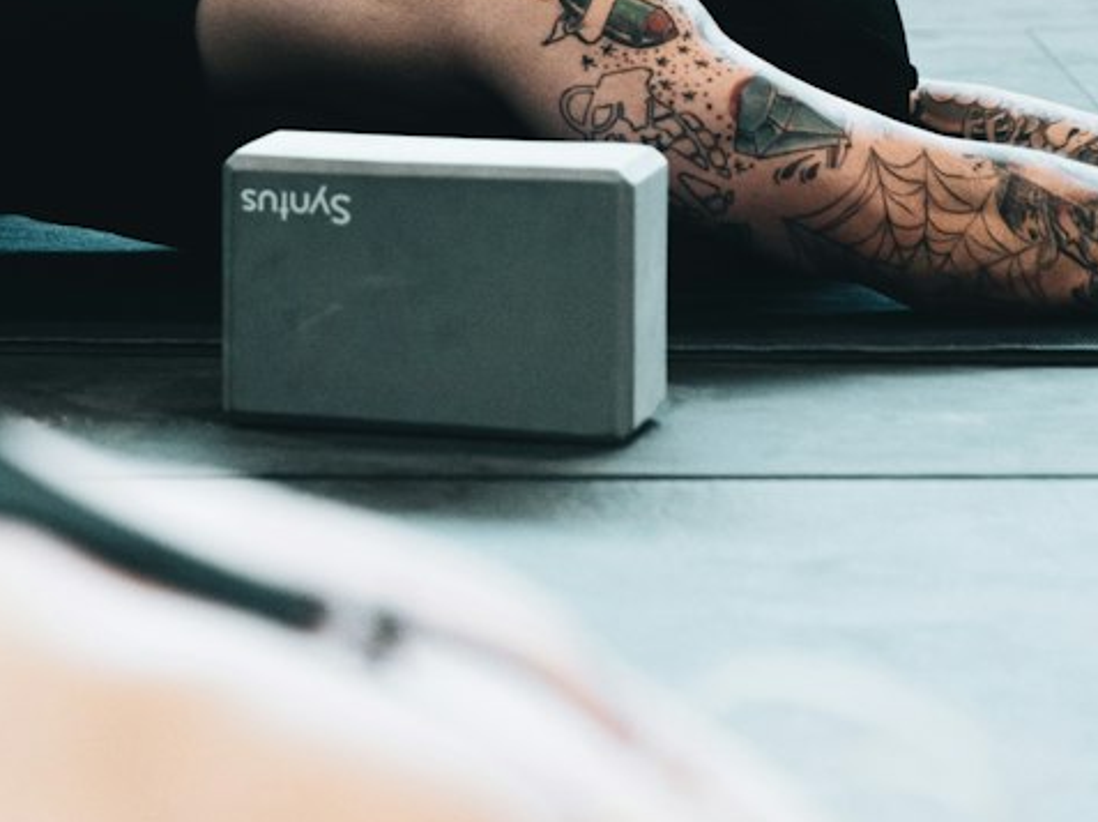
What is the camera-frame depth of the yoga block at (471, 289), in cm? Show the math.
Edge pixels: (220, 289), (666, 289)
True size parallel to the image plane ≈ 29.7 cm
Size in pixels = 666 − 220 = 446 px
Focal length ≈ 3590 px
Depth = focal length × true size / size in pixels = 3590 × 29.7 / 446 = 239.1 cm
